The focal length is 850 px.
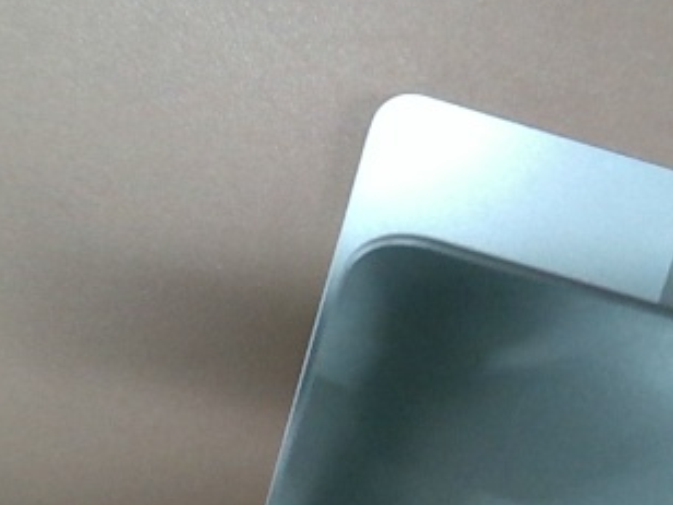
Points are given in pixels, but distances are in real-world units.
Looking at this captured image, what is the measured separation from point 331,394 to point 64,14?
0.378 ft

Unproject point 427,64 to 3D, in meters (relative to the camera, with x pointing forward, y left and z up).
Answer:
(0.215, -0.023, 0.047)

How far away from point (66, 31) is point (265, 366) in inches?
3.85

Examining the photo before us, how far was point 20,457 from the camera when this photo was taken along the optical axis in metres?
0.227

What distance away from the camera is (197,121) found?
0.711 ft

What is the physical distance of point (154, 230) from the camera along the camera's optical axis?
0.722 ft

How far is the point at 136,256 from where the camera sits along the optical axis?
221 millimetres

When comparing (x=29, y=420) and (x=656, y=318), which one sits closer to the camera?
(x=656, y=318)

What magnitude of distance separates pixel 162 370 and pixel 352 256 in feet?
0.195

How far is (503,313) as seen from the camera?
8.10 inches

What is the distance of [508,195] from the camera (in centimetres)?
21.2

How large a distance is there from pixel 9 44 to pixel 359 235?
0.324 feet

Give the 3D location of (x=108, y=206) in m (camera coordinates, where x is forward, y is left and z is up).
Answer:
(0.219, 0.058, 0.011)

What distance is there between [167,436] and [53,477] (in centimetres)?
3.3

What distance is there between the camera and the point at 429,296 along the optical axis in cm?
20.6

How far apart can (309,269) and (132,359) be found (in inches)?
2.06

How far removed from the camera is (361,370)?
0.691 ft

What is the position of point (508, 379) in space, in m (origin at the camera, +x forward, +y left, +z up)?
(0.209, -0.043, -0.032)

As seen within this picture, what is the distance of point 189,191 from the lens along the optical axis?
219mm
